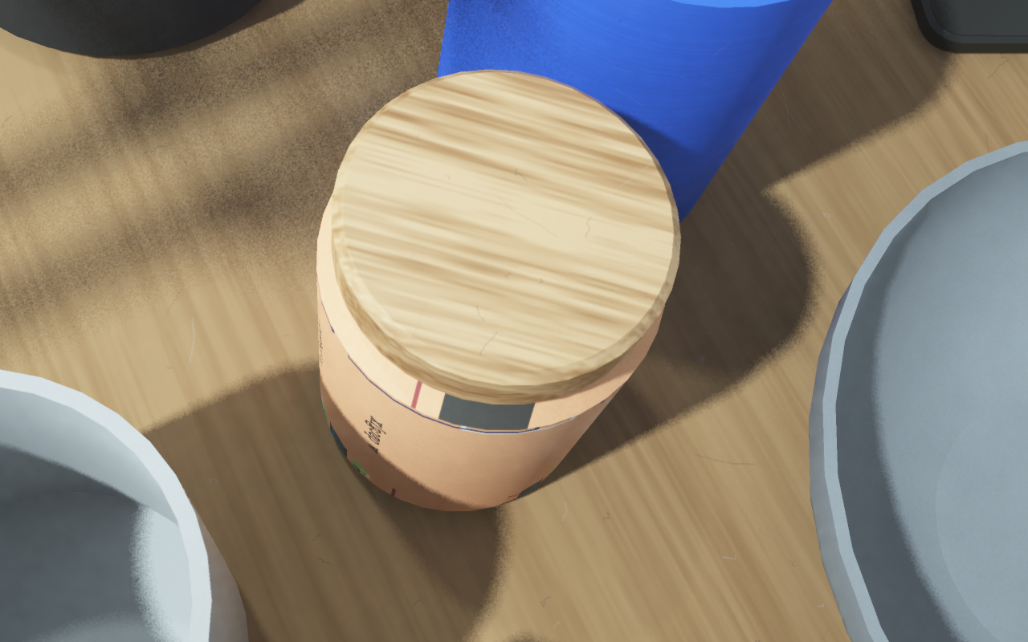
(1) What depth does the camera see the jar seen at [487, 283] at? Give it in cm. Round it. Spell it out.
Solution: eighteen centimetres
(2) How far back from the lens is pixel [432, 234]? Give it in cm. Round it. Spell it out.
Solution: eighteen centimetres
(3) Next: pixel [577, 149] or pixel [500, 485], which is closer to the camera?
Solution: pixel [577, 149]
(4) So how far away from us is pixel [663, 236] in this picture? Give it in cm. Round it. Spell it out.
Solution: nineteen centimetres
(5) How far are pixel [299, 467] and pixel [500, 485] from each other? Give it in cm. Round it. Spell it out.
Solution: six centimetres
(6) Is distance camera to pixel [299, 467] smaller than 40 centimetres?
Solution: yes
